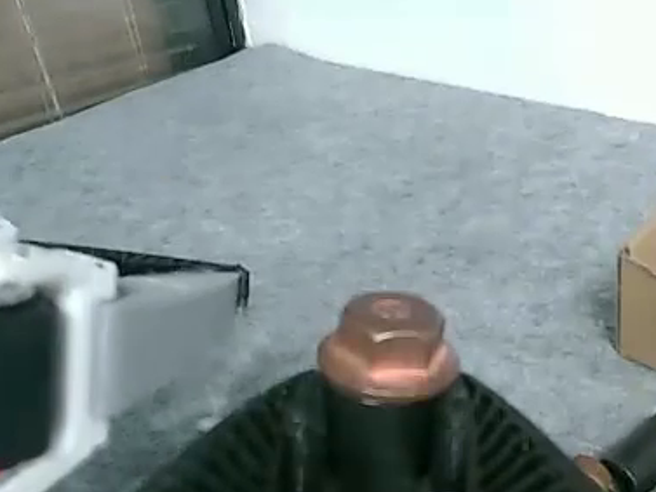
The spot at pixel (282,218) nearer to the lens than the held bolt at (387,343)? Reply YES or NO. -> NO.
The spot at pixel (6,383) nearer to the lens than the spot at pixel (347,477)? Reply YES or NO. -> NO.
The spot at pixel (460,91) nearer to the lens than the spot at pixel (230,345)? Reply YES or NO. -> NO.
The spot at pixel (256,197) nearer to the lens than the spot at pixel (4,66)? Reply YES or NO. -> YES.
